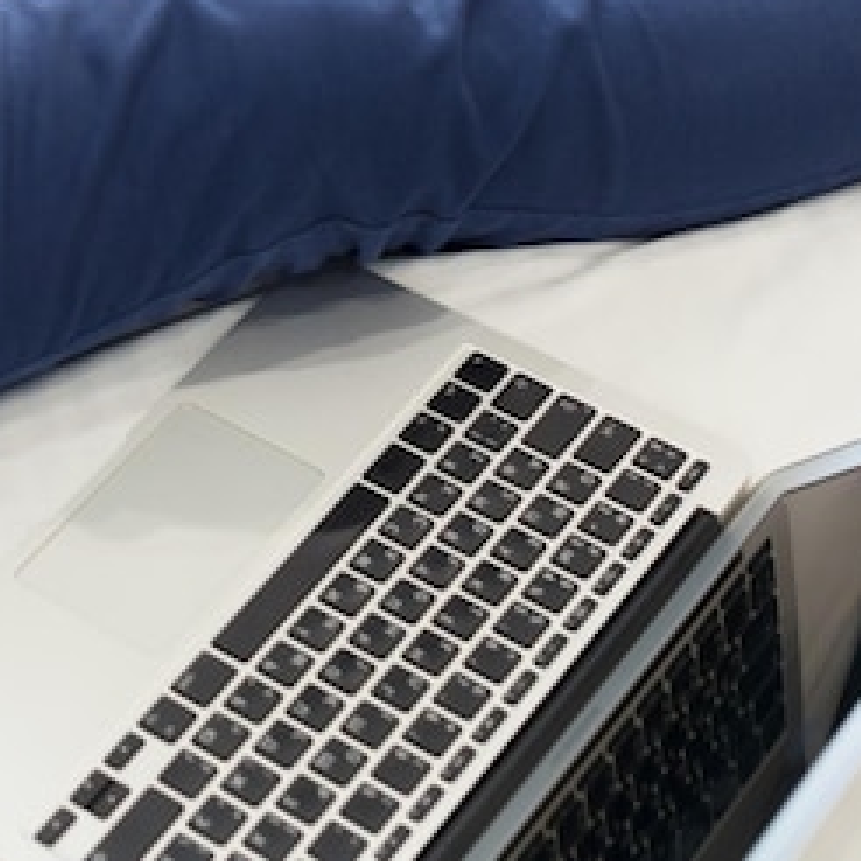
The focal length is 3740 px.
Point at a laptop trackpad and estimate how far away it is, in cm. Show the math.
Pixel: (169, 526)
Opposite edges: (64, 603), (281, 449)
Size in pixels = sqrt((281 - 64)^2 + (603 - 449)^2) = 266 px
True size: about 9.9 cm
Depth = focal length * true size / size in pixels = 3740 * 9.9 / 266 = 139.2 cm
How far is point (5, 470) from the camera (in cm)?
143.0
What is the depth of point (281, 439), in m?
1.417
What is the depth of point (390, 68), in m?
1.428
